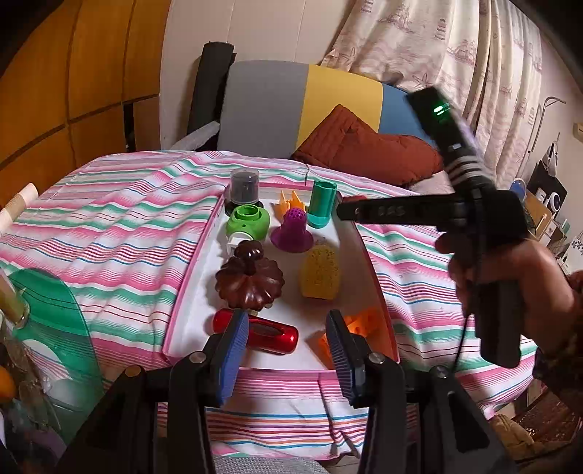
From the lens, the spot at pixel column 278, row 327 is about 176 mm away.
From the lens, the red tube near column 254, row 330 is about 174 mm away.
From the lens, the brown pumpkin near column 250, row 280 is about 192 mm away.
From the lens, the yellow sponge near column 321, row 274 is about 222 mm away.
